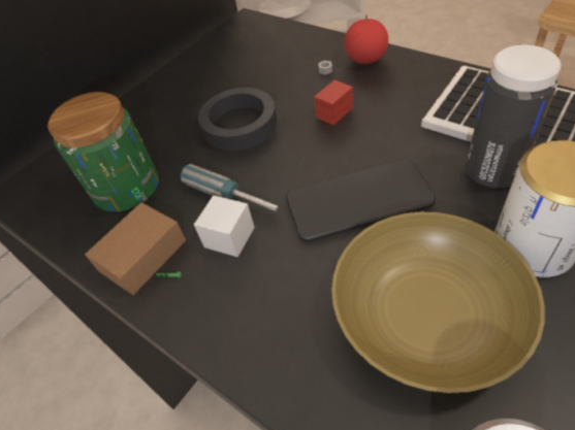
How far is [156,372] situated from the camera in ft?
3.768

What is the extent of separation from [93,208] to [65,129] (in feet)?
0.399

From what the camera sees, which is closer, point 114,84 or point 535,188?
point 535,188

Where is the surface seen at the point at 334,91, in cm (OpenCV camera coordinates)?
(6.2, -16.2, 59.6)

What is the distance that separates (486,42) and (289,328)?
7.451 ft

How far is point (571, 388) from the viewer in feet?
1.198

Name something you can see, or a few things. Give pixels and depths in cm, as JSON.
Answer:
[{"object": "screwdriver", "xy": [217, 185], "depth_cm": 52.7}, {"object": "block", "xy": [333, 102], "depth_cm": 58.1}, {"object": "jar", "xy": [104, 151], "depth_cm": 47.9}, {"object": "cube", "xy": [224, 226], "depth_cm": 46.3}]

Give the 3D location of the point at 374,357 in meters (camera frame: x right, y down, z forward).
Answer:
(0.071, 0.116, 0.373)

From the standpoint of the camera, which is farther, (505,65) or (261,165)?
(261,165)

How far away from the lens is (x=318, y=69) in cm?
69.1

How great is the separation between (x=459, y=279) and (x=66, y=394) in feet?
4.365

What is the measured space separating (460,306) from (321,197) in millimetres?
187

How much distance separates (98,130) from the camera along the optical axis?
46.5 cm

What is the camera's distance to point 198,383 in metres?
1.337

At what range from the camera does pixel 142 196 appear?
545mm

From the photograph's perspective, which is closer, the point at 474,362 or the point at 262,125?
the point at 474,362

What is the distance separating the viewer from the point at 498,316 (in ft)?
1.312

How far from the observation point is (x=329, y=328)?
0.423 meters
